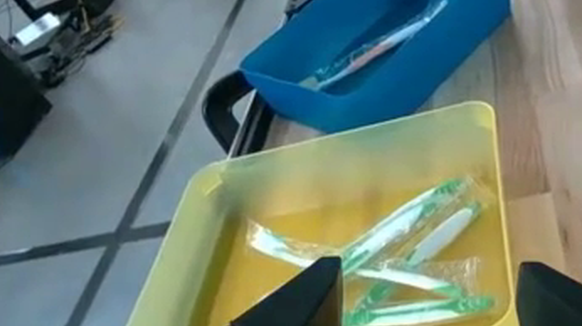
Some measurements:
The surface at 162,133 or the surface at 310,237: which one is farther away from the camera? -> the surface at 162,133
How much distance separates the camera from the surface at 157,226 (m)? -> approximately 2.16 m
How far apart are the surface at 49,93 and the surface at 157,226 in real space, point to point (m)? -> approximately 2.06 m
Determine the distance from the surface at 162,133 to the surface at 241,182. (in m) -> approximately 2.29 m
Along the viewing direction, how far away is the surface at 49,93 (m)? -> approximately 3.82 m
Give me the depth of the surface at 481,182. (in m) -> approximately 0.40 m
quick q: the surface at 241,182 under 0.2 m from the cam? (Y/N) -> N
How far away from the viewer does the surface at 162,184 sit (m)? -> approximately 2.37 m
